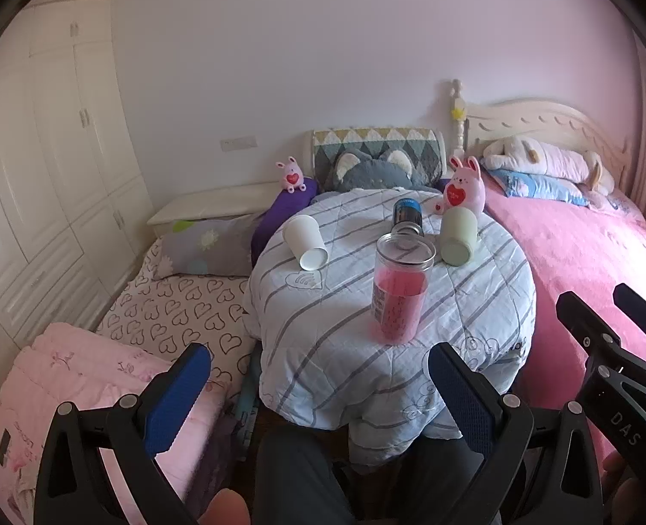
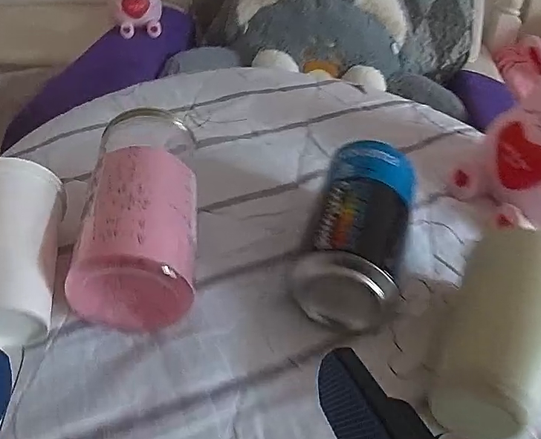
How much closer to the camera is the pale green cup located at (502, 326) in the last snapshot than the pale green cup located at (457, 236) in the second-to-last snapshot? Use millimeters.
207mm

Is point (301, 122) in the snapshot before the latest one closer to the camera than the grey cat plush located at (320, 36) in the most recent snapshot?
No

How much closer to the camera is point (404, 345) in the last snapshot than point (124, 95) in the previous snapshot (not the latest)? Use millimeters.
993mm

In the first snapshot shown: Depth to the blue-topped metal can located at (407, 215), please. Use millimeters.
483mm

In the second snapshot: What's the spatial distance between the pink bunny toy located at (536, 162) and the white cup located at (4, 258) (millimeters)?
371mm

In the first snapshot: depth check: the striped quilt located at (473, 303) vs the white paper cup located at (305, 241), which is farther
The white paper cup

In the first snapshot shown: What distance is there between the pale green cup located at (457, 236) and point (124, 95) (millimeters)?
2270mm

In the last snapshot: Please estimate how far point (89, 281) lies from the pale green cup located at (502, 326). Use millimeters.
208mm

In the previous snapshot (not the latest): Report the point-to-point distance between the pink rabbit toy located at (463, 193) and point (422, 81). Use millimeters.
1011mm

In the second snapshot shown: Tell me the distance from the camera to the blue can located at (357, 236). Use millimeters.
238mm

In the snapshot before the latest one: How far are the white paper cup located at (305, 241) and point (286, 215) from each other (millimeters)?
556mm

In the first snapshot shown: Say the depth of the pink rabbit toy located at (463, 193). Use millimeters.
542mm

